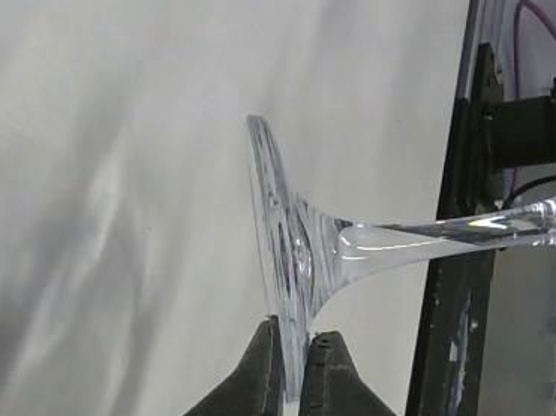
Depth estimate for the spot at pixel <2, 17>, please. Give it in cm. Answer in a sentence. In camera coordinates, the spot at pixel <2, 17> has a depth of 16.9 cm.
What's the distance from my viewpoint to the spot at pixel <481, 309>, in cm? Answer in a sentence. The camera sees the spot at pixel <481, 309> at a depth of 52.6 cm.
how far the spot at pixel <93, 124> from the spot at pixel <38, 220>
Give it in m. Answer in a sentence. Taking depth into account, the spot at pixel <93, 124> and the spot at pixel <38, 220> are 0.036 m apart.
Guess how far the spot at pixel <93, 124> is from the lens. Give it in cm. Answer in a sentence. Measured from the camera, the spot at pixel <93, 124> is 18.9 cm away.
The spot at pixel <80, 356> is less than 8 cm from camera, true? nope
